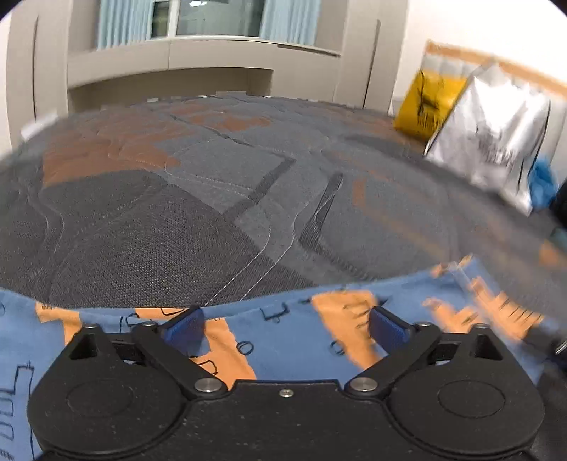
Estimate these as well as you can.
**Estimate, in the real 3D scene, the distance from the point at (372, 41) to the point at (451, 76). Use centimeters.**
74.3 centimeters

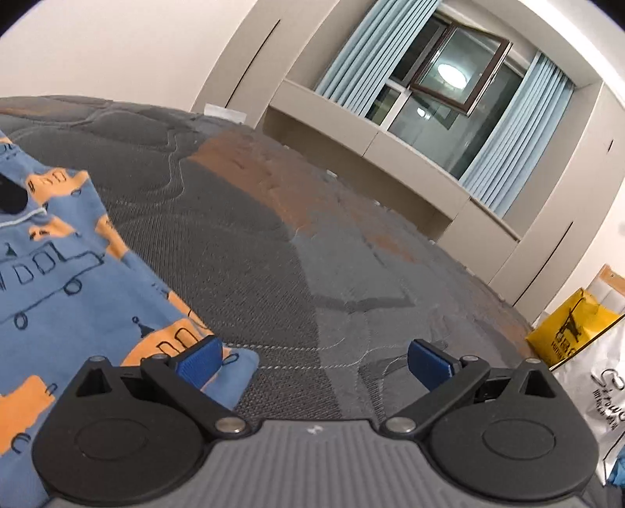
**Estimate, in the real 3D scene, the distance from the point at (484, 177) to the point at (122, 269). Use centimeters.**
224.5 centimeters

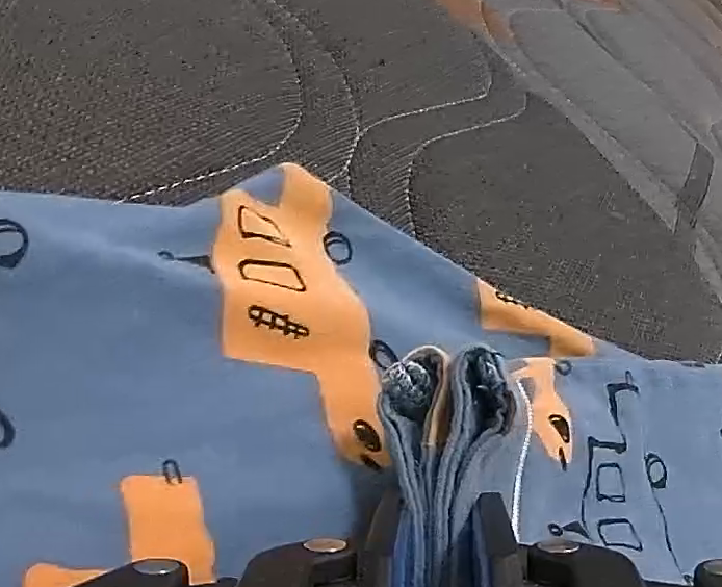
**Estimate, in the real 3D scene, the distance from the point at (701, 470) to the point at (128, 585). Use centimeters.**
19.7 centimeters

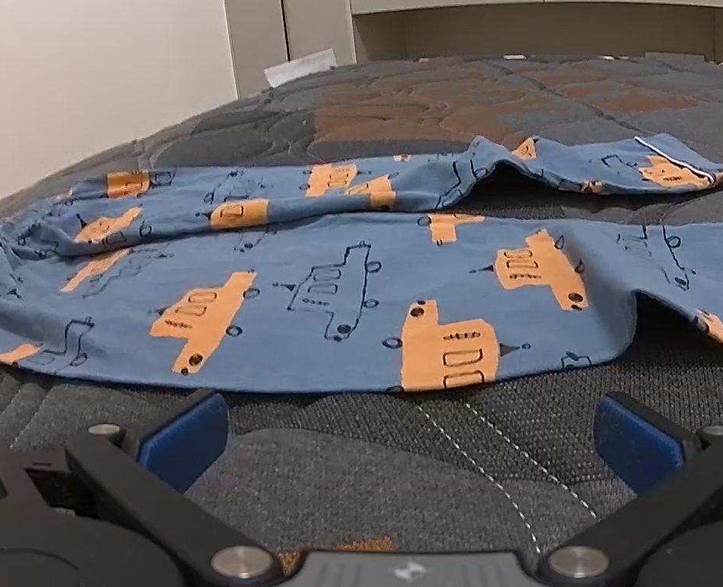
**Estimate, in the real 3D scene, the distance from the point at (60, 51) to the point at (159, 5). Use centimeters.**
45.8 centimeters

